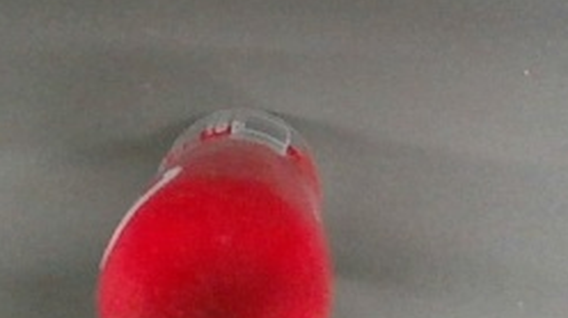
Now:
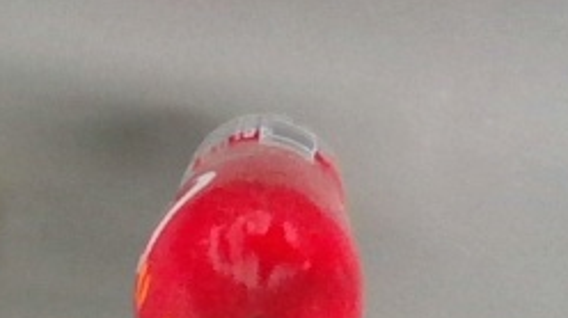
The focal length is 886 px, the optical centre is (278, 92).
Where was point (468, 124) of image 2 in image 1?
out of view
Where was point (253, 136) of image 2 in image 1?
moved
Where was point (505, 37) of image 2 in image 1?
out of view
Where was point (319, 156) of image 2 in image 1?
moved
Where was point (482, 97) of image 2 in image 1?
out of view
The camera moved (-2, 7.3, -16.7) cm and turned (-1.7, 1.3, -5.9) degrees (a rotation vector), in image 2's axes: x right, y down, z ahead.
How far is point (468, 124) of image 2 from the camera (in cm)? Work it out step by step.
In image 1: out of view, so can't triangulate
Depth by eye ≈ 47.7 cm
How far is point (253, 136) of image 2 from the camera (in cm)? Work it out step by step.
In image 1: it moved, so can't triangulate
Depth by eye ≈ 23.1 cm
